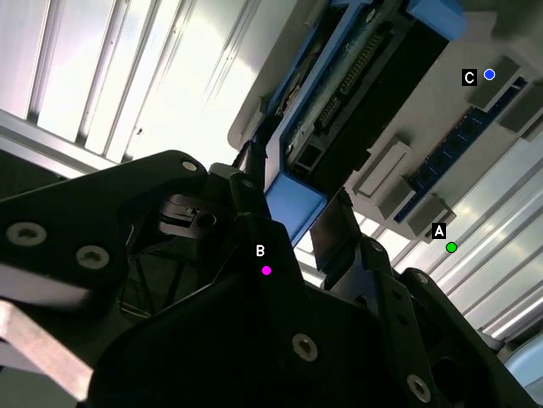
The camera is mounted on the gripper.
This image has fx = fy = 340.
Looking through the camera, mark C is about 24.8 cm away.
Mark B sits 7.7 cm from the camera.
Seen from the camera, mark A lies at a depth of 34.1 cm.
